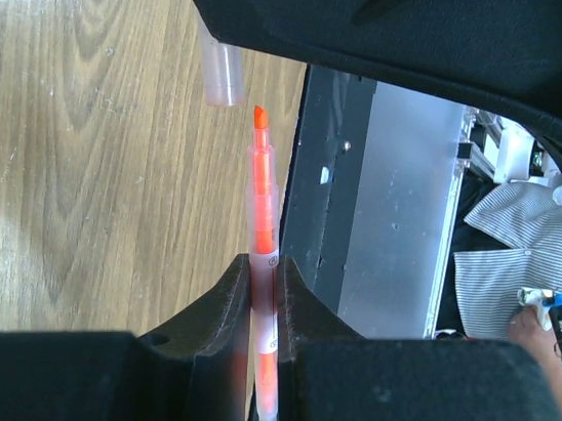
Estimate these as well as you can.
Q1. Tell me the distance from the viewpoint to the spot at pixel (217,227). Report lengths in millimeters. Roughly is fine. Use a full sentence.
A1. Along the camera's viewing axis, the spot at pixel (217,227) is 295 mm out.

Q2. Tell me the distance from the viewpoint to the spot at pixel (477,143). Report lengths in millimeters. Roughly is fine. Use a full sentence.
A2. Along the camera's viewing axis, the spot at pixel (477,143) is 862 mm out.

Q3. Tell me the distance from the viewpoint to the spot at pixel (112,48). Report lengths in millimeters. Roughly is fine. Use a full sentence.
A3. Along the camera's viewing axis, the spot at pixel (112,48) is 214 mm out.

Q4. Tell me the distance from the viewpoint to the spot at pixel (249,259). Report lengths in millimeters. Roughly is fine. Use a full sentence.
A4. Along the camera's viewing axis, the spot at pixel (249,259) is 131 mm out.

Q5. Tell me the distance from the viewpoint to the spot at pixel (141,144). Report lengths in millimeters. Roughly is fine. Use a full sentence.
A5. Along the camera's viewing axis, the spot at pixel (141,144) is 236 mm out.

